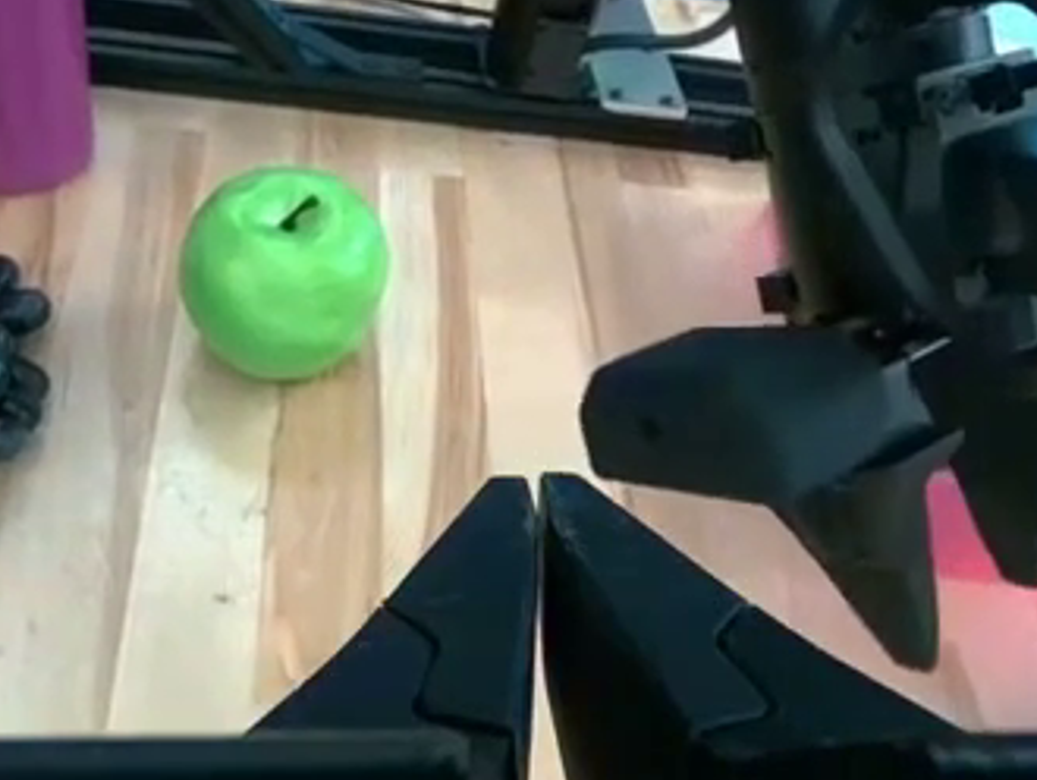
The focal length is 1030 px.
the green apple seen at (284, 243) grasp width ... 7.8 cm
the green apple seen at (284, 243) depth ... 37.5 cm
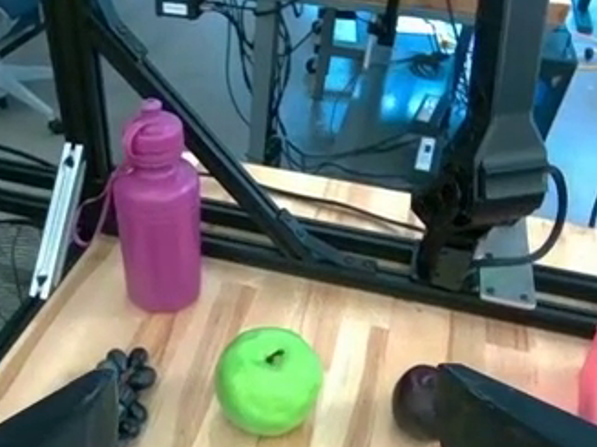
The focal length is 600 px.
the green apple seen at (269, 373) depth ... 42.8 cm
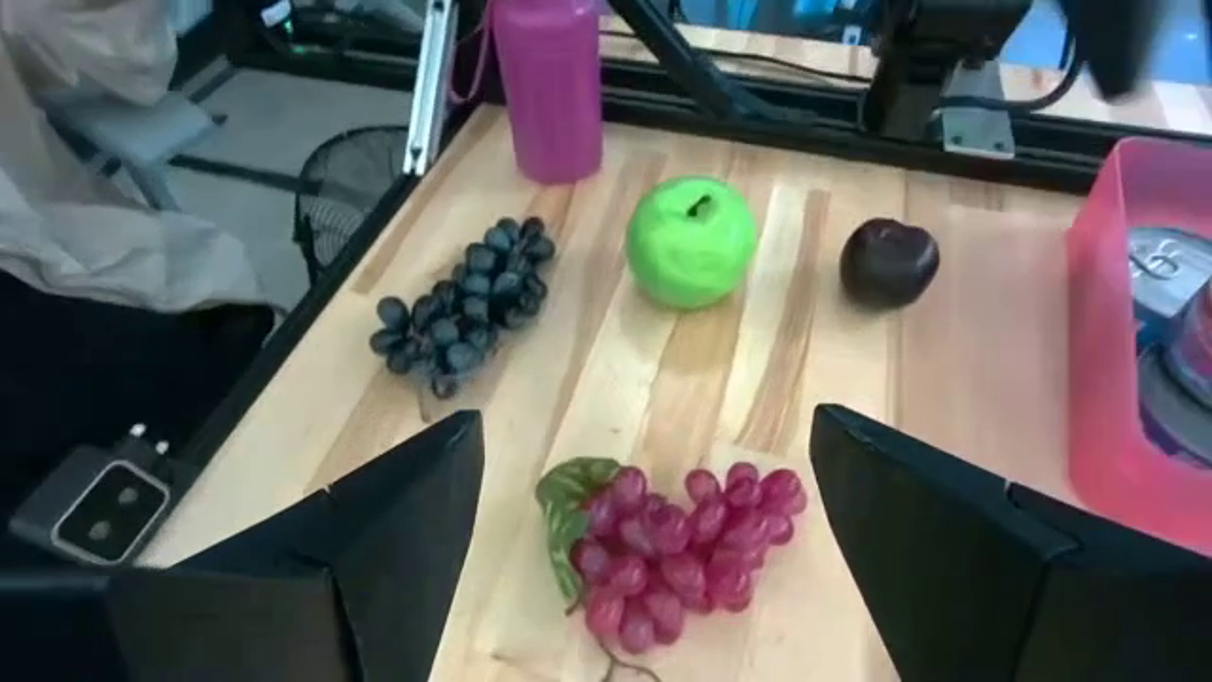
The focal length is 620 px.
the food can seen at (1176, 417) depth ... 31.4 cm
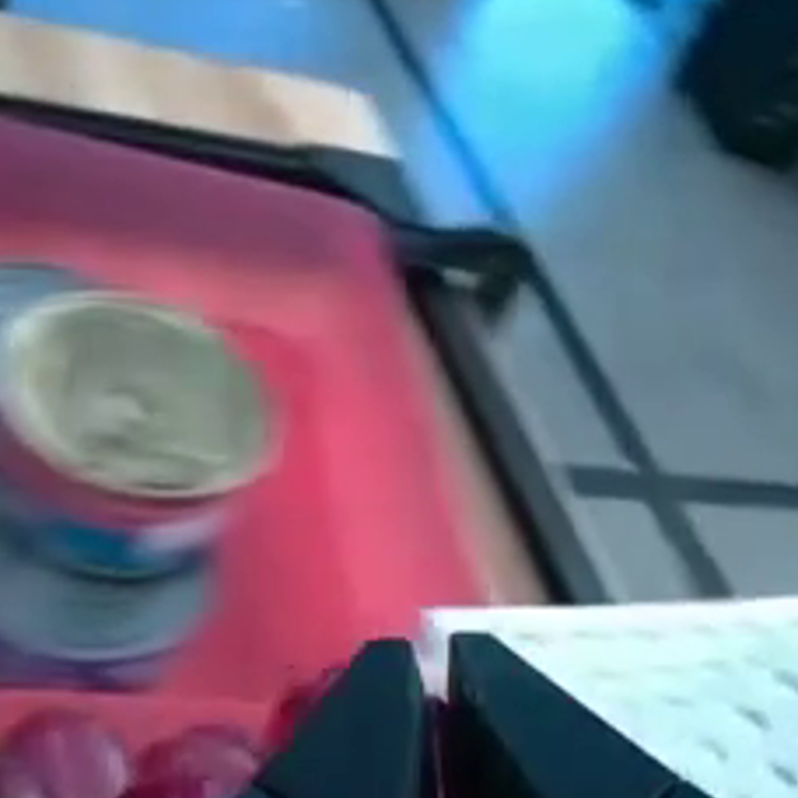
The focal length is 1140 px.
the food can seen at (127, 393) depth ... 34.0 cm
